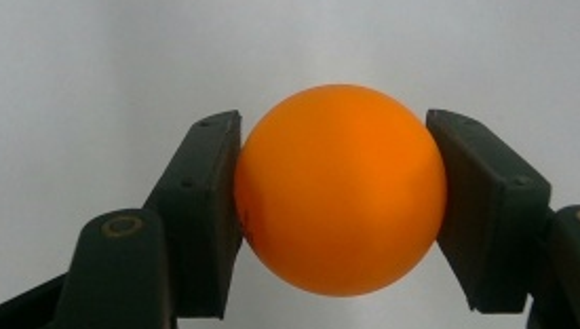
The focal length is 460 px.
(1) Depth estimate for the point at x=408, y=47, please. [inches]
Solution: approximately 7.6in
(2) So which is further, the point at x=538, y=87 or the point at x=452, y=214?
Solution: the point at x=538, y=87
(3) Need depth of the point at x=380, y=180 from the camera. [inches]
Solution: approximately 3.0in
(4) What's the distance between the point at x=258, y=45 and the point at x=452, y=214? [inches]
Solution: approximately 5.1in
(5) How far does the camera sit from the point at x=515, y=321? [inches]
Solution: approximately 7.5in
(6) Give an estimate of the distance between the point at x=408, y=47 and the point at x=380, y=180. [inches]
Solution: approximately 5.2in
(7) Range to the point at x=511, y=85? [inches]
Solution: approximately 7.6in
